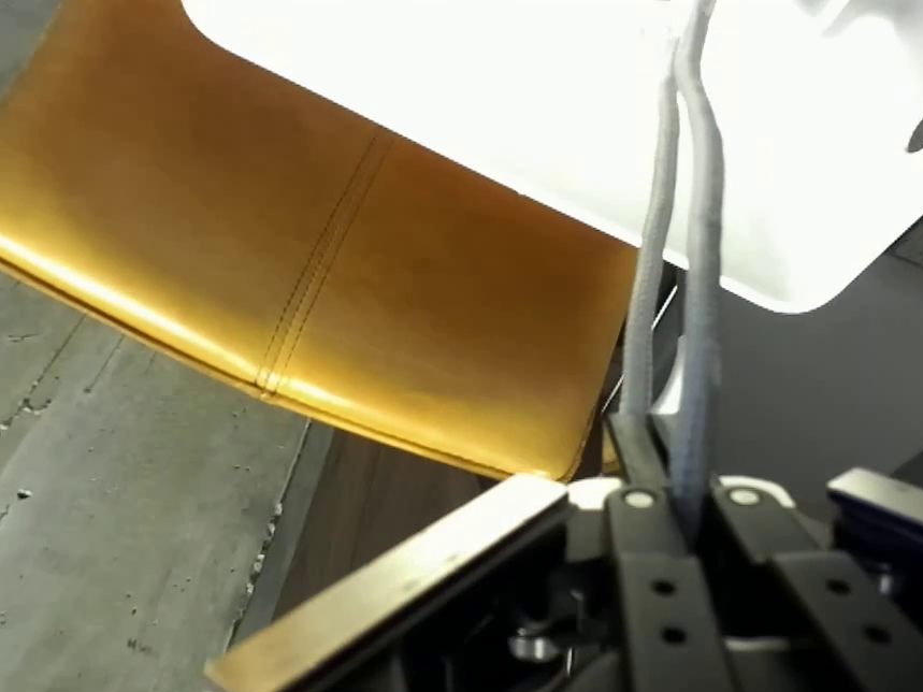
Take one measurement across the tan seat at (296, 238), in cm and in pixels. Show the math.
True size: about 35.4 cm
Endpoints: (10, 94), (599, 391)
Size in the image = sqrt((599 - 10)^2 + (391 - 94)^2) = 660 px
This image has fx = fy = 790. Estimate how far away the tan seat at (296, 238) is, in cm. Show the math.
Depth = focal length * true size / size in the image = 790 * 35.4 / 660 = 42.4 cm
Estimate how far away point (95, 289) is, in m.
0.391
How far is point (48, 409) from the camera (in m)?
0.461
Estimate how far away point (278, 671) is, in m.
0.087
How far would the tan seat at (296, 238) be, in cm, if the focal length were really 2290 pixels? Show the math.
Depth = focal length * true size / size in the image = 2290 * 35.4 / 660 = 122.8 cm
